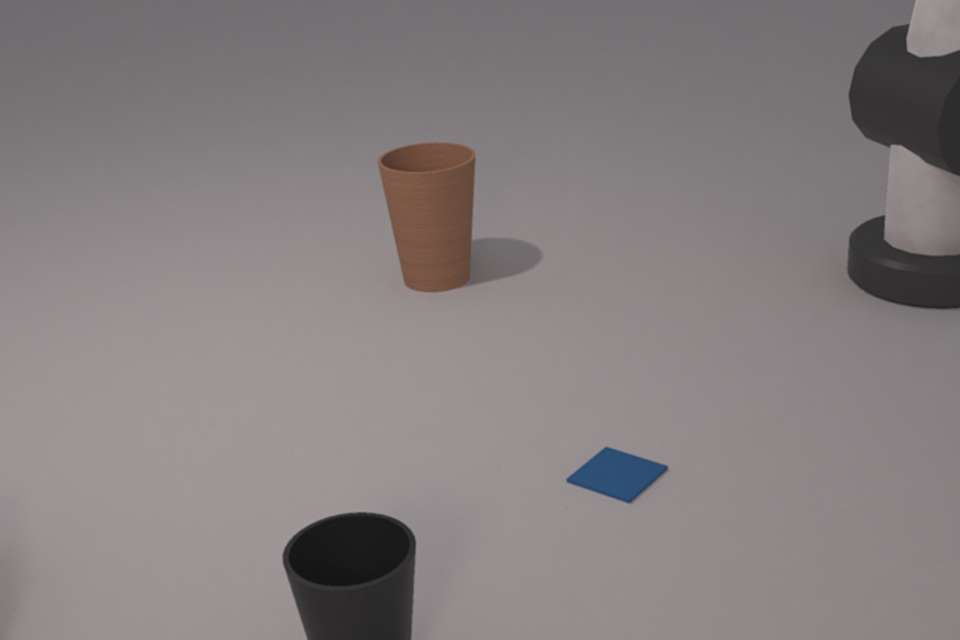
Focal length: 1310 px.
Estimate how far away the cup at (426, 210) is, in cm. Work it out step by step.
Actual size ≈ 12.8 cm
Endpoints: (426, 143), (426, 291)
Apparent size = 291 − 143 = 148 px
Distance = focal length × actual size ÷ apparent size = 1310 × 12.8 ÷ 148 = 113.3 cm
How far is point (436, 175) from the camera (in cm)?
104.5
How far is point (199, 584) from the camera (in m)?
0.745
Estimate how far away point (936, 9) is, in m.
0.954
